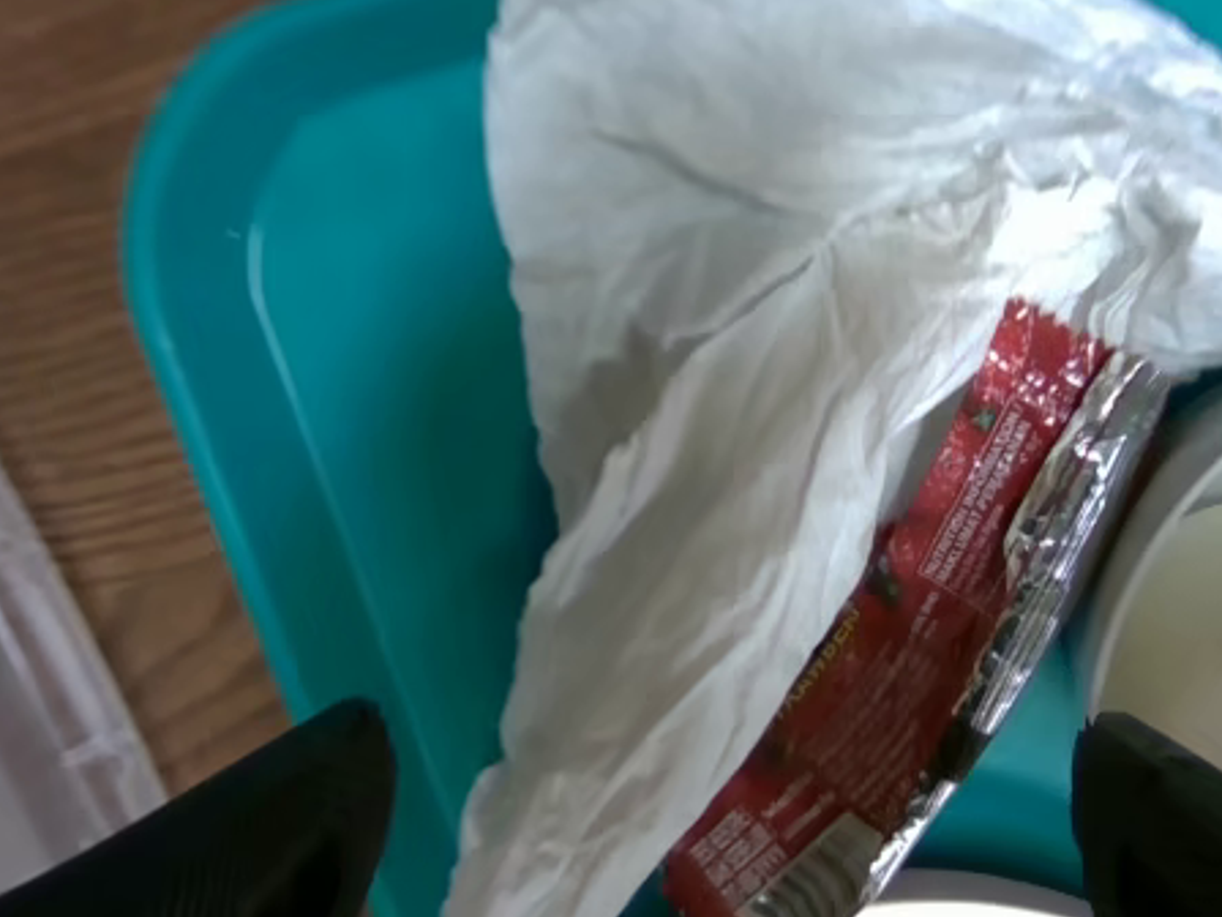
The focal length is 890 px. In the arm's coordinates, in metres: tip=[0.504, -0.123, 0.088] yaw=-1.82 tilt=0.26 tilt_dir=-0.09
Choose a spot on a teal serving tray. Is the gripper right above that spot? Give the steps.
Teal serving tray: at (312, 249)
Spot straight below the gripper: (743, 598)
Gap right in the image ≈ -0.085 m
Gap up in the image ≈ 0.053 m
Image right, in the arm's axes = (cos(yaw), sin(yaw)) = (cos(-1.82), sin(-1.82)) = (-0.247, -0.969)
Image up, in the arm's axes = (-sin(yaw), cos(yaw)) = (0.969, -0.247)
Move = gap right * image right + gap up * image up = -0.085 * (-0.247, -0.969) + 0.053 * (0.969, -0.247) = (0.072, 0.069) m
Goal = tip + move = (0.504, -0.123) + (0.072, 0.069) = (0.576, -0.054) m
Length of the move = sqrt(0.072^2 + 0.069^2) = 0.100 m
Lined up (within 0.02 m)? 0.100 >= 0.02, so no
